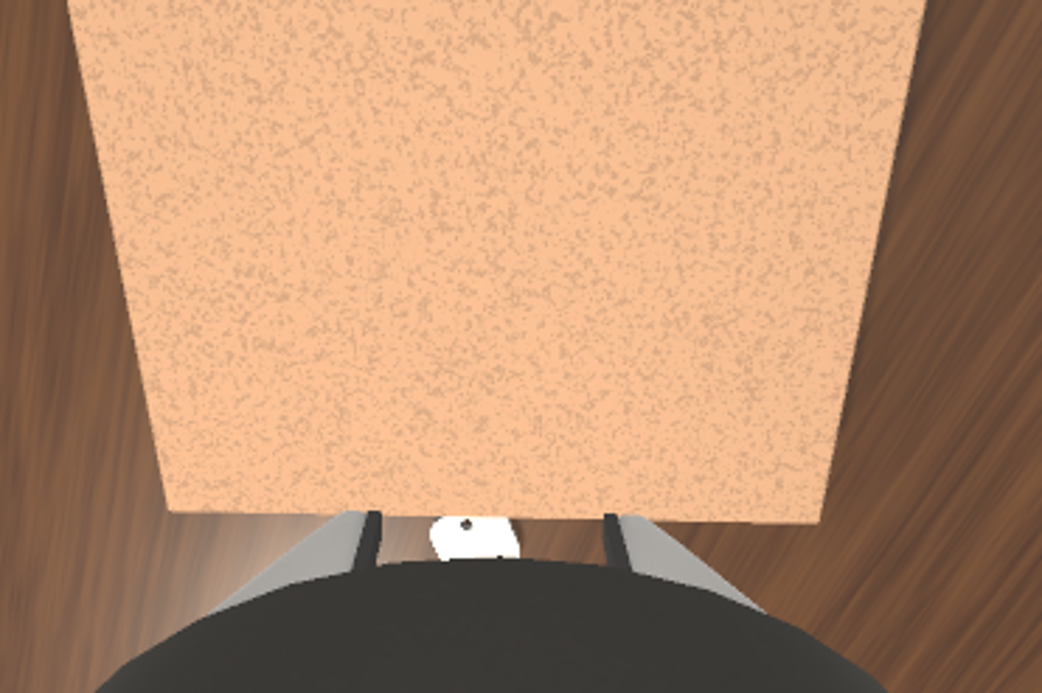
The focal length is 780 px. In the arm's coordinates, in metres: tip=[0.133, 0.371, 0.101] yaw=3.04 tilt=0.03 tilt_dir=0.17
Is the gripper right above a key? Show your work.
Key: pixel (473, 537)
Spot straight below the gripper: (501, 359)
Offset right in the picture ≈ -0.008 m
Offset up in the picture ≈ -0.066 m
Picture right, in the arm's axes = (cos(yaw), sin(yaw)) = (cos(3.04), sin(3.04)) = (-0.995, 0.101)
Picture up, in the arm's axes = (-sin(yaw), cos(yaw)) = (-0.101, -0.995)
Move = offset right × picture right + offset up × picture up = -0.008 × (-0.995, 0.101) + (-0.066) × (-0.101, -0.995) = (0.015, 0.065) m
New position = tip + move = (0.133, 0.371) + (0.015, 0.065) = (0.148, 0.436) m
Distance to move = √(0.015² + 0.065²) = 0.067 m
Lined up (within 0.02 m)? 0.067 ≥ 0.02, so no
